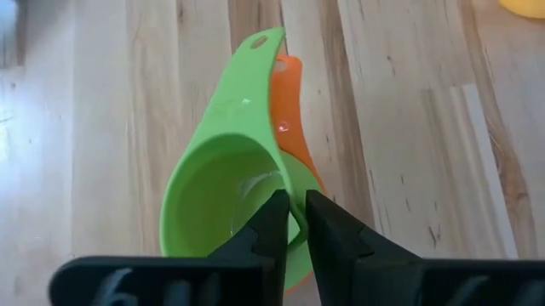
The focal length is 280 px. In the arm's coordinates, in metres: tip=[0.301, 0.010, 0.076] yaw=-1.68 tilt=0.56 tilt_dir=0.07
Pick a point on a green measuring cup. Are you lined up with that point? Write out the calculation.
Green measuring cup: at (235, 167)
Going straight down, the gripper lands at: (302, 206)
Gap right in the image ≈ -0.031 m
Gap up in the image ≈ 0.019 m
Image right, in the arm's axes = (cos(yaw), sin(yaw)) = (cos(-1.68), sin(-1.68)) = (-0.109, -0.994)
Image up, in the arm's axes = (-sin(yaw), cos(yaw)) = (0.994, -0.109)
Move = gap right × image right + gap up × image up = -0.031 × (-0.109, -0.994) + 0.019 × (0.994, -0.109) = (0.022, 0.029) m
Goal = tip + move = (0.301, 0.010) + (0.022, 0.029) = (0.323, 0.039) m
Distance to move = √(0.022² + 0.029²) = 0.036 m
Lined up (within 0.02 m)? 0.036 ≥ 0.02, so no
